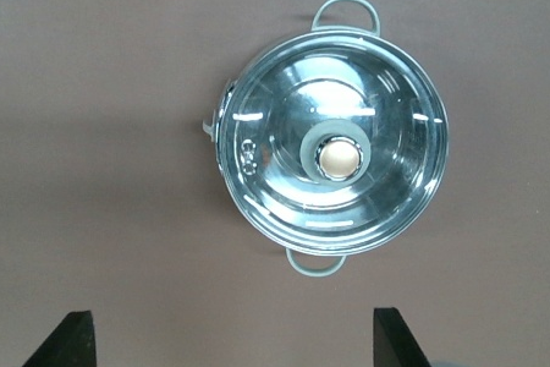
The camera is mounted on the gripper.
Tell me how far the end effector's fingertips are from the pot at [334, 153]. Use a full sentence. The distance separating the pot from the fingertips is 0.300 meters.
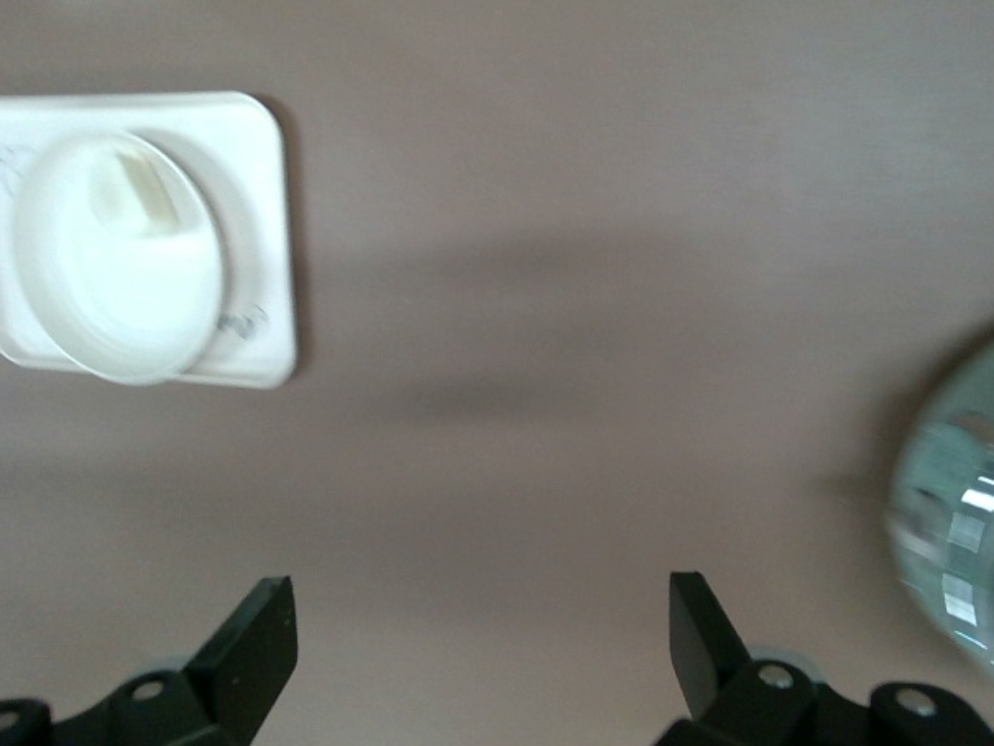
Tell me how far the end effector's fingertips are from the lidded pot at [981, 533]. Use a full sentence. The distance separating the lidded pot at [981, 533] from the fingertips is 0.269 meters.
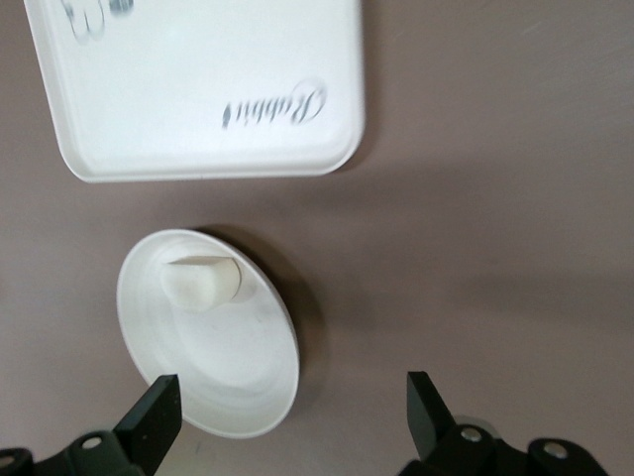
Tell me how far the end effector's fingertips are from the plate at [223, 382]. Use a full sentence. The distance separating the plate from the fingertips is 0.237 meters.
